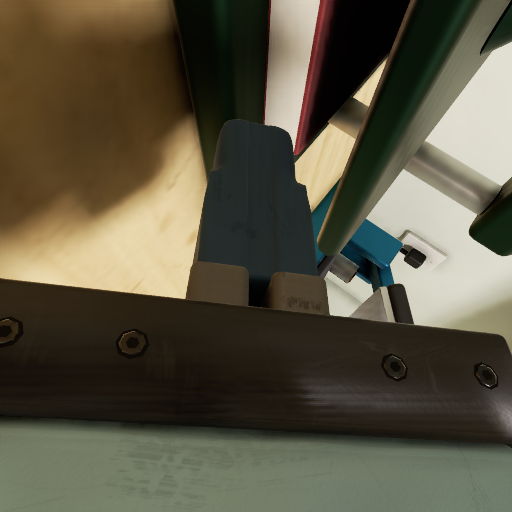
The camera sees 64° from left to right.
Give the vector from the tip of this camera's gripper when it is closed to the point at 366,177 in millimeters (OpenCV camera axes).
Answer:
(39, 1, 4)

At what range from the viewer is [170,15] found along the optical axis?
0.126 meters

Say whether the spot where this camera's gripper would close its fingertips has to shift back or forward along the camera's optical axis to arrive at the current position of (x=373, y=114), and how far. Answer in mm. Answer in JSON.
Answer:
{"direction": "back", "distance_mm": 17}

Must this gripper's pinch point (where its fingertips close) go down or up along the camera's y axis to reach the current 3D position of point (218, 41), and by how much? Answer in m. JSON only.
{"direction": "up", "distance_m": 0.037}

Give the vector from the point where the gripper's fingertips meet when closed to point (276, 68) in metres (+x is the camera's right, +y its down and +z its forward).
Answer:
(0.011, -0.040, 0.015)

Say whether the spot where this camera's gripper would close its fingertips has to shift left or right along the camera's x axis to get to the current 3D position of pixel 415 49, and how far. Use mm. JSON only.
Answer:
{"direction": "right", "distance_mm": 38}

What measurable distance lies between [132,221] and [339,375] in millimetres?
139

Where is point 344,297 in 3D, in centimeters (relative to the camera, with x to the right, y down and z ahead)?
(26.7, 12.5, 123.5)

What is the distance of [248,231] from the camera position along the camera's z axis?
90 millimetres

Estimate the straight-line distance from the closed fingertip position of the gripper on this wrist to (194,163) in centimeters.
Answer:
7.6

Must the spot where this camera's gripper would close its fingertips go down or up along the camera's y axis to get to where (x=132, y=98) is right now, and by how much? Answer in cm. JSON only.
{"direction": "up", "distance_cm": 2.6}

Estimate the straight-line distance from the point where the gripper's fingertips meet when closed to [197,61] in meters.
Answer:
0.041

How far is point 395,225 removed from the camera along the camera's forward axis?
0.808 m

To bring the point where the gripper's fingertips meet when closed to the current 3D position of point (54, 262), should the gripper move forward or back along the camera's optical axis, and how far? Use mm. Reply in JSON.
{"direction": "forward", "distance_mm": 25}

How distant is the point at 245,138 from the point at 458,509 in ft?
0.291

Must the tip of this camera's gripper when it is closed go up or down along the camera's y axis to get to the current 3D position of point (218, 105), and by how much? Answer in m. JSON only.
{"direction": "up", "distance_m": 0.028}

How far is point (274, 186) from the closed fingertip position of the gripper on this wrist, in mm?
32

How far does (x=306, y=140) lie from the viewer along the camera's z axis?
0.176 m

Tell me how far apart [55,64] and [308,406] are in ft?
0.334

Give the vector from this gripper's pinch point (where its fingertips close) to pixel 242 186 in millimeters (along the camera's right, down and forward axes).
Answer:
(0, 10, -33)
